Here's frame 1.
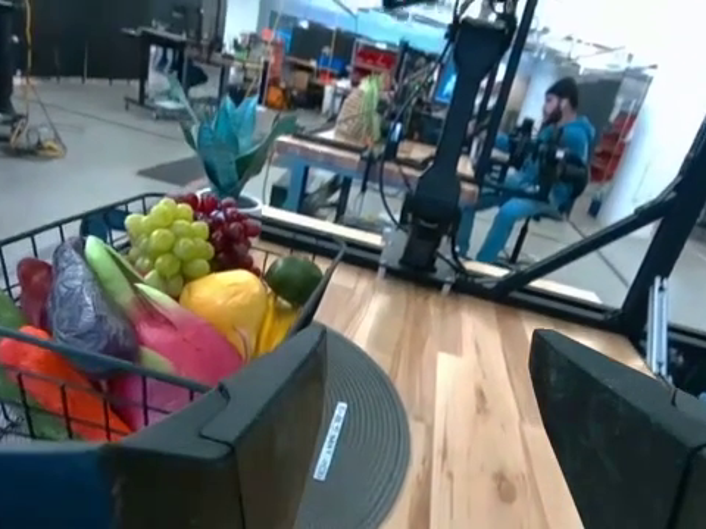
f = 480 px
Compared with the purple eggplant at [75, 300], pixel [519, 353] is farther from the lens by 12.4 inches.
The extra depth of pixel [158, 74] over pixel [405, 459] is 194.9 inches.
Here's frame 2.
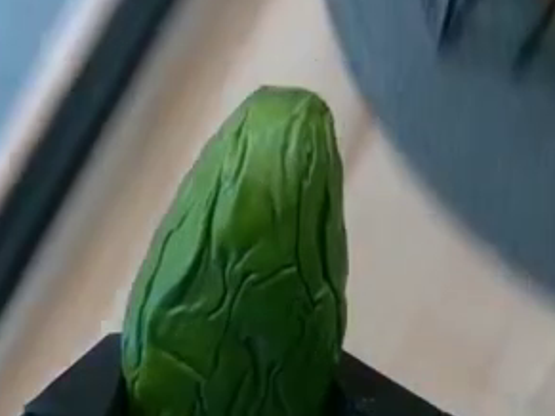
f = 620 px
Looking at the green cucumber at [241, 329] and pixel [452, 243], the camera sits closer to the green cucumber at [241, 329].
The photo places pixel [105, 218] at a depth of 9.4 inches.
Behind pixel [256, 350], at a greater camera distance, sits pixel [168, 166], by 6.4 inches.
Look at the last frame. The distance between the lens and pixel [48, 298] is 9.2 inches.
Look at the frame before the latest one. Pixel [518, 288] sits 28.8 inches from the camera.
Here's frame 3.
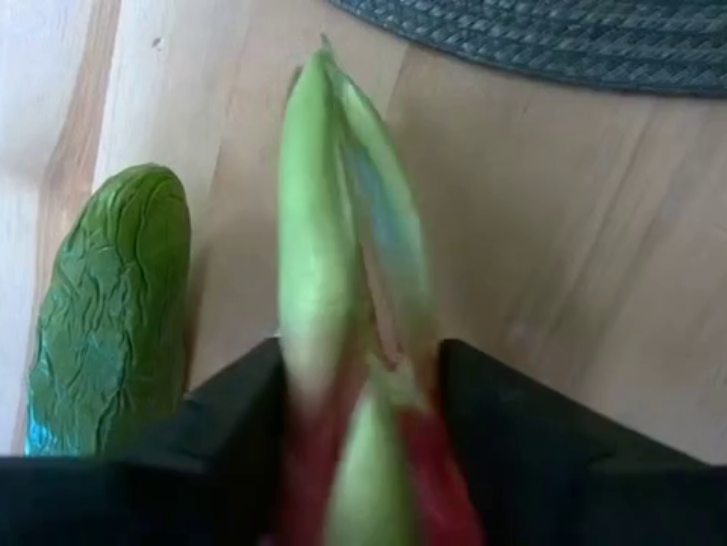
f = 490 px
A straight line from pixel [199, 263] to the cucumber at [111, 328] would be 1.4 inches long.
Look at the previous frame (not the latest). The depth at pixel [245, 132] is 3.2 inches.
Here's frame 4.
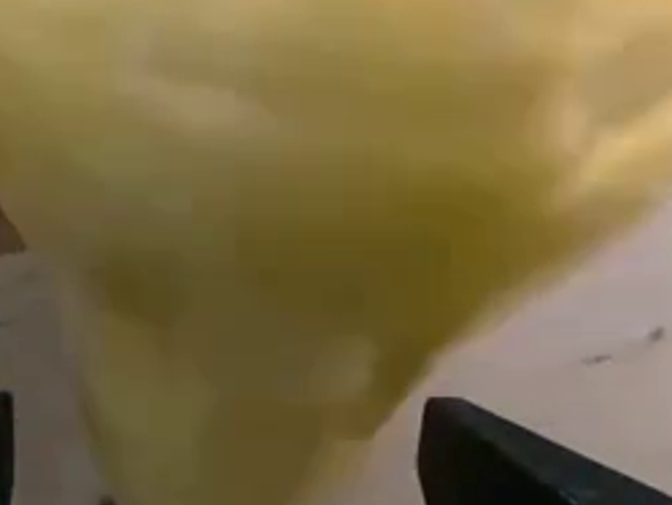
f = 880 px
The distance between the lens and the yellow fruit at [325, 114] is 2.8 inches.
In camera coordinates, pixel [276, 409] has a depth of 3.7 inches.
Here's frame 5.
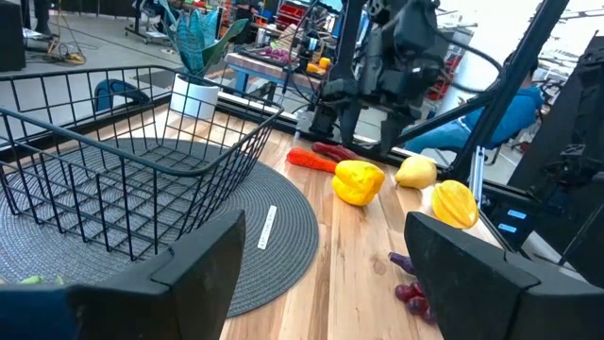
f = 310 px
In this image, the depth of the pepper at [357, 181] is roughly 19.4 inches.
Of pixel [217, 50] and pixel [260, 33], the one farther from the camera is pixel [260, 33].
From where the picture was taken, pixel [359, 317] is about 12.1 inches away.
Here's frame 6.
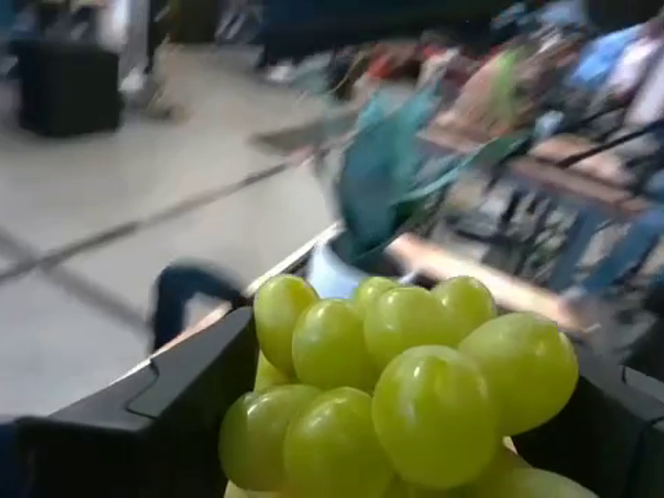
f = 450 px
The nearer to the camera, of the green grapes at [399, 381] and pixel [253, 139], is the green grapes at [399, 381].
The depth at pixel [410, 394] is 2.6 inches.
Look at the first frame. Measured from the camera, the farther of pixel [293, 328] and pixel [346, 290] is pixel [346, 290].
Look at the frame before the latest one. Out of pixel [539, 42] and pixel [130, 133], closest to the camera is pixel [130, 133].
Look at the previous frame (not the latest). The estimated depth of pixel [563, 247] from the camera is 96.8 inches.
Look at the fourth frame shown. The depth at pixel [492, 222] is 3.1 inches.
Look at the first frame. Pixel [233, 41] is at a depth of 193.1 inches.
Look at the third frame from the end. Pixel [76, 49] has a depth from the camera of 2.6 inches.
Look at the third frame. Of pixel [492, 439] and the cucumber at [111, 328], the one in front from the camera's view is pixel [492, 439].
